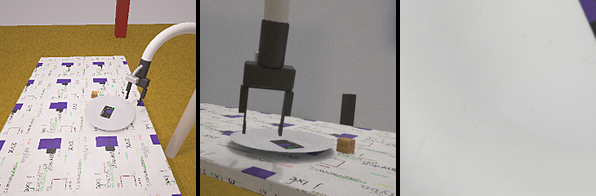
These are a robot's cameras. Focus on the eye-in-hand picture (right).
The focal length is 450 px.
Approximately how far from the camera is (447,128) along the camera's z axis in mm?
178

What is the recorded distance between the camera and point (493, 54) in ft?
0.618

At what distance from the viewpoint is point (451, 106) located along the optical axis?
0.595 ft

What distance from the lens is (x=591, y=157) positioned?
0.187 m

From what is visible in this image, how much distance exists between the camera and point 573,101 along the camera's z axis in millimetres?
189

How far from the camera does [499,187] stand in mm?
176

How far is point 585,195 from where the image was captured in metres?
0.181

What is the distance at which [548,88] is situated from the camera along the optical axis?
0.189m

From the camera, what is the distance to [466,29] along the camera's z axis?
188mm
